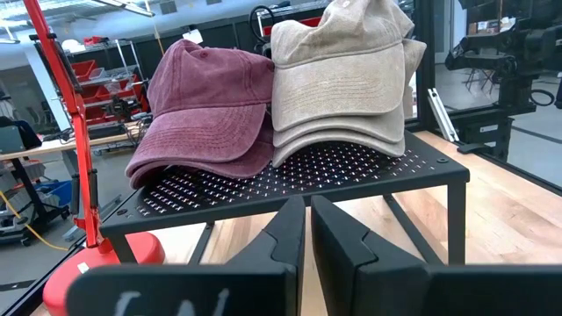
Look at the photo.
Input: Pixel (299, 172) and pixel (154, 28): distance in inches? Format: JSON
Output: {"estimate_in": 216.2}
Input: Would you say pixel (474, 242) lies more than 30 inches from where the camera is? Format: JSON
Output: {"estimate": false}
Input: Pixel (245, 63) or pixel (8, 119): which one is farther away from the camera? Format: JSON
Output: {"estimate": "pixel (8, 119)"}
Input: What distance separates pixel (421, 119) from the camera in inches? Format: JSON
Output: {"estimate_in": 29.5}
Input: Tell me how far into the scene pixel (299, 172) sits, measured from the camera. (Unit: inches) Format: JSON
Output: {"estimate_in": 11.1}
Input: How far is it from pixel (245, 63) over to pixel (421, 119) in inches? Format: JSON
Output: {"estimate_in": 23.4}
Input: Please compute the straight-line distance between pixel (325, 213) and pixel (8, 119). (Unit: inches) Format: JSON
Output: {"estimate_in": 113.7}
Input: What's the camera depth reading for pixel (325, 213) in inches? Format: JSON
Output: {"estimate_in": 3.5}
